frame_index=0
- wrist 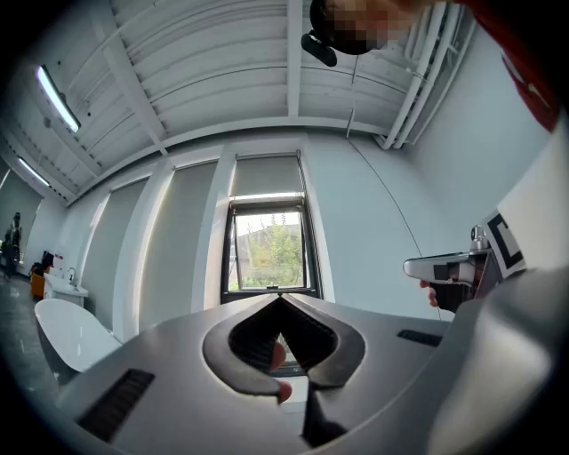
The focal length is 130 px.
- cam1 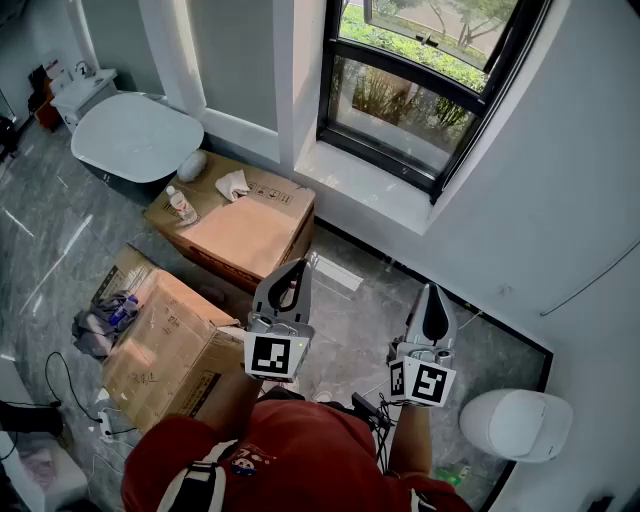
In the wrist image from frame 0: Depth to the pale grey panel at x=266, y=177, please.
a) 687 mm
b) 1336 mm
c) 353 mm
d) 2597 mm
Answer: b)
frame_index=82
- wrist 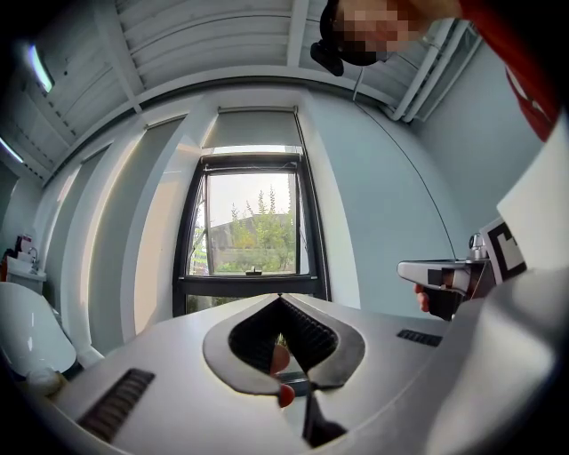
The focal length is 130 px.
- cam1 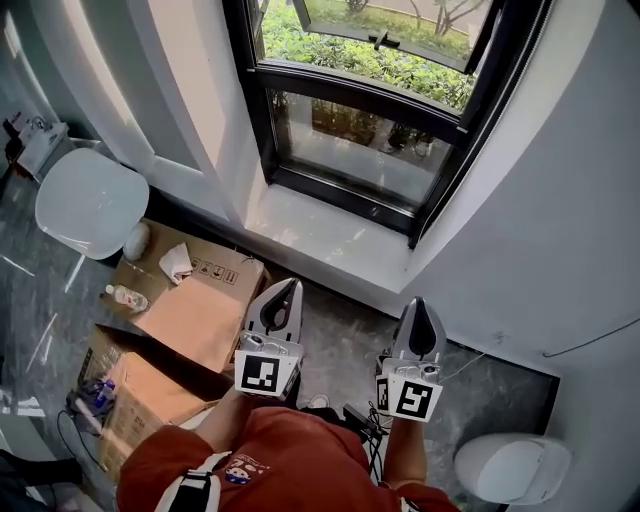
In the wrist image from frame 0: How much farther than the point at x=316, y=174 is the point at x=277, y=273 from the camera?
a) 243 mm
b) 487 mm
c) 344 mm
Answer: a)
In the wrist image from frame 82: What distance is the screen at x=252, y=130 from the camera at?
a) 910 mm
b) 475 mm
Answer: a)
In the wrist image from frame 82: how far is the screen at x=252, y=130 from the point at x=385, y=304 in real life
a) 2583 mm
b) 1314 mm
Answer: b)
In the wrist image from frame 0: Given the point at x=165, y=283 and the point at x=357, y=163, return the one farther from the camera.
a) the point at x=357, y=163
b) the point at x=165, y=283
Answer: a)
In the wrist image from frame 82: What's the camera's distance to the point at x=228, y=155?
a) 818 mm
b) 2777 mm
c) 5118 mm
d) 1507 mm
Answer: a)
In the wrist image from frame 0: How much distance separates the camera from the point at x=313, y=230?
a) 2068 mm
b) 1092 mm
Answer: b)
